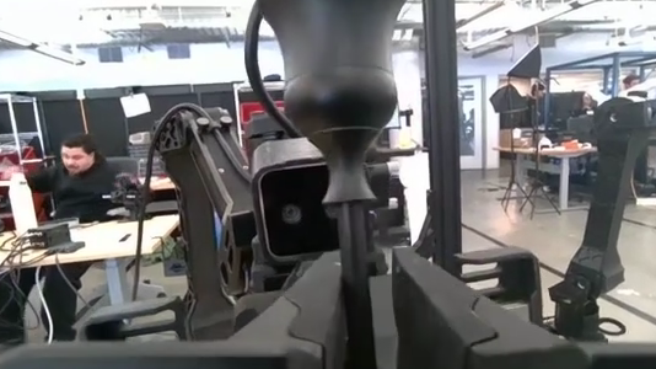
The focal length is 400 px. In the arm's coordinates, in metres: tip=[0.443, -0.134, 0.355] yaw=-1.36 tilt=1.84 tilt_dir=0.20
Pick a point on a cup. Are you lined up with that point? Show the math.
Cup: at (333, 47)
Going straight down, the gripper lands at: (372, 267)
Gap right in the picture ≈ -0.009 m
Gap up in the picture ≈ -0.005 m, ignoring height (the point only appears above the landing spot because of the viewpoint)
Picture right, in the arm's axes = (cos(yaw), sin(yaw)) = (cos(-1.36), sin(-1.36)) = (0.209, -0.978)
Picture up, in the arm's axes = (-sin(yaw), cos(yaw)) = (0.978, 0.209)
Move = gap right · picture right + gap up · picture up = -0.009 · (0.209, -0.978) + (-0.005) · (0.978, 0.209) = (-0.007, 0.008) m
Goal = tip + move = (0.443, -0.134) + (-0.007, 0.008) = (0.436, -0.126) m
Length of the move = √((-0.007)² + 0.008²) = 0.011 m
Lined up (within 0.02 m)? 0.011 < 0.02, so yes
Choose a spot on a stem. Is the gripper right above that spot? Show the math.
Stem: at (355, 256)
Going straight down, the gripper lands at: (372, 267)
Gap right in the picture ≈ -0.005 m
Gap up in the picture ≈ -0.010 m, ignoring height (the point only appears above the landing spot because of the viewpoint)
Picture right, in the arm's axes = (cos(yaw), sin(yaw)) = (cos(-1.36), sin(-1.36)) = (0.209, -0.978)
Picture up, in the arm's axes = (-sin(yaw), cos(yaw)) = (0.978, 0.209)
Move = gap right · picture right + gap up · picture up = -0.005 · (0.209, -0.978) + (-0.010) · (0.978, 0.209) = (-0.011, 0.003) m
Goal = tip + move = (0.443, -0.134) + (-0.011, 0.003) = (0.432, -0.131) m
Length of the move = √((-0.011)² + 0.003²) = 0.011 m
Lined up (within 0.02 m)? 0.011 < 0.02, so yes
